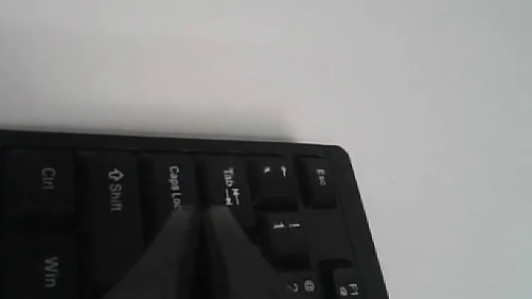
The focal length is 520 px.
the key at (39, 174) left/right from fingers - 43 mm to the left.
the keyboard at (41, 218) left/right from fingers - 41 mm to the left.
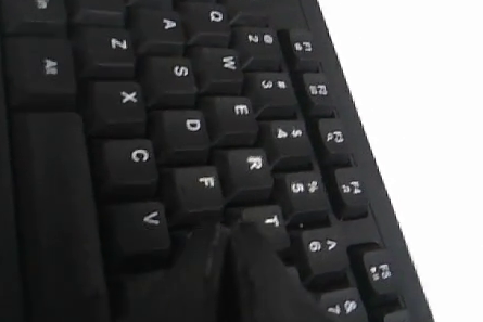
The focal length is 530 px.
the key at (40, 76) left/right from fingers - 51 mm to the left.
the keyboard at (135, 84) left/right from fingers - 27 mm to the left.
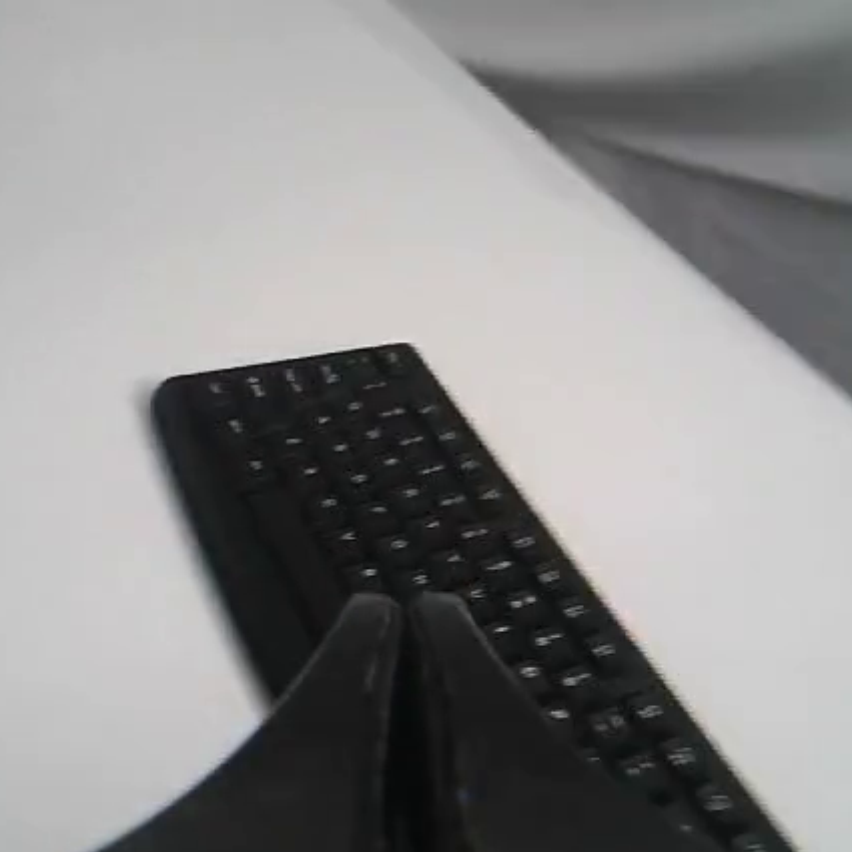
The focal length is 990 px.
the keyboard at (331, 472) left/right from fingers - 24 mm to the left.
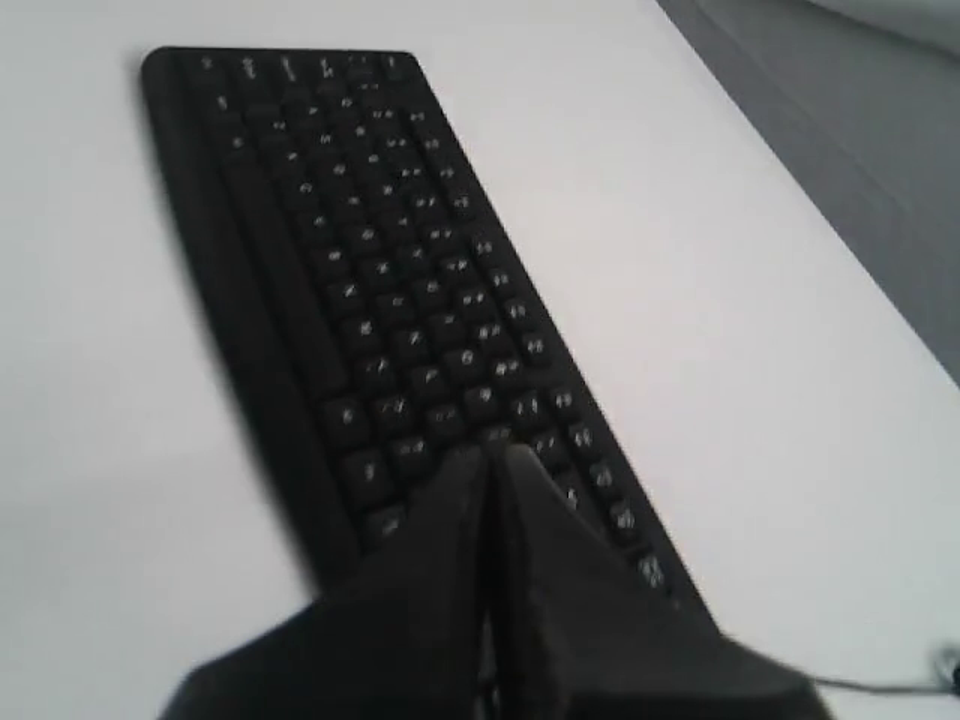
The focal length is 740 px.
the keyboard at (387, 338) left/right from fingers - 37 mm to the left.
